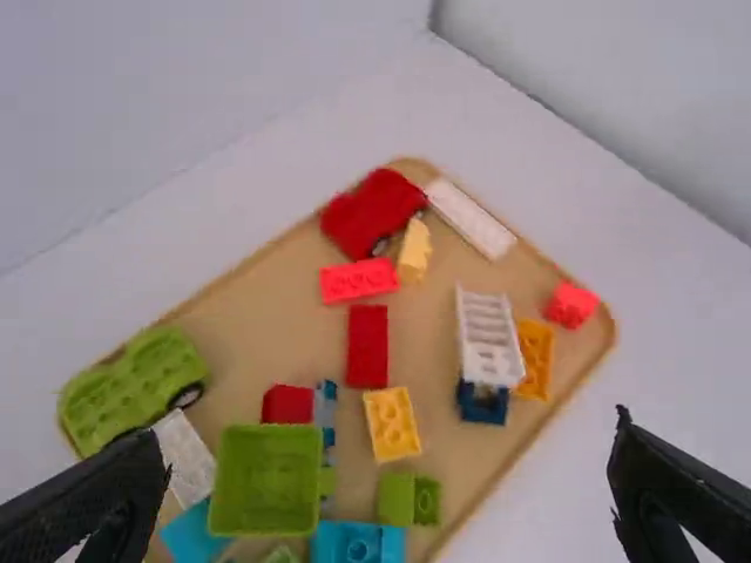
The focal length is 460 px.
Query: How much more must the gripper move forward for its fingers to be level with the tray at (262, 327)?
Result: 25.0 centimeters
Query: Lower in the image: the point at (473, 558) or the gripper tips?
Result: the point at (473, 558)
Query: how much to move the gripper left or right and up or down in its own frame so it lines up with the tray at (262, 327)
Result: left by 10.1 centimeters; down by 12.2 centimeters
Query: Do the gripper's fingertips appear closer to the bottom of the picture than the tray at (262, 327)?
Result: yes
